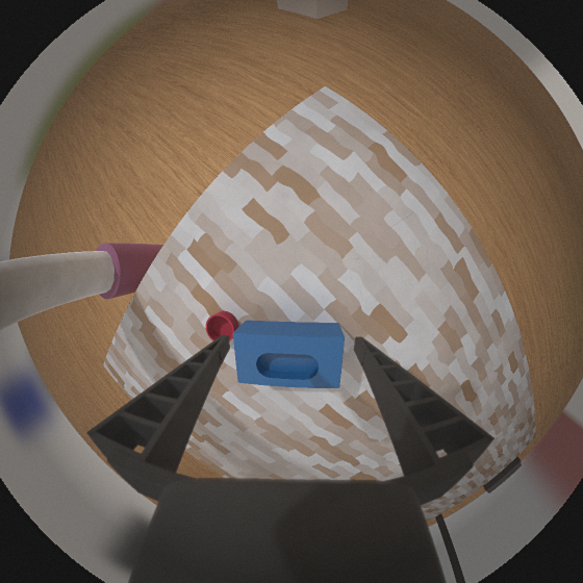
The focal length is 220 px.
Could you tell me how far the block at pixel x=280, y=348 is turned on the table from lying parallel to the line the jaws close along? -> approx. 1°
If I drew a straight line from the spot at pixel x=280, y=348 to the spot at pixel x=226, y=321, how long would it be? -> approx. 87 millimetres
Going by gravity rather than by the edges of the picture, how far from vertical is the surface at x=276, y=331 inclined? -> approx. 2°
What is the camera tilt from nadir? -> approx. 10°
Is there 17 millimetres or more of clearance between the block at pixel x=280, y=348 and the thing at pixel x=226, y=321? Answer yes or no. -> no
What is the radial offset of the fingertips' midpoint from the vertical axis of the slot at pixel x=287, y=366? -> approx. 56 millimetres
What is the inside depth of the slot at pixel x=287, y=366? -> approx. 16 millimetres
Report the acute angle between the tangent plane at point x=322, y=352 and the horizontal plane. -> approx. 0°
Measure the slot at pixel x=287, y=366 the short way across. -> approx. 30 millimetres
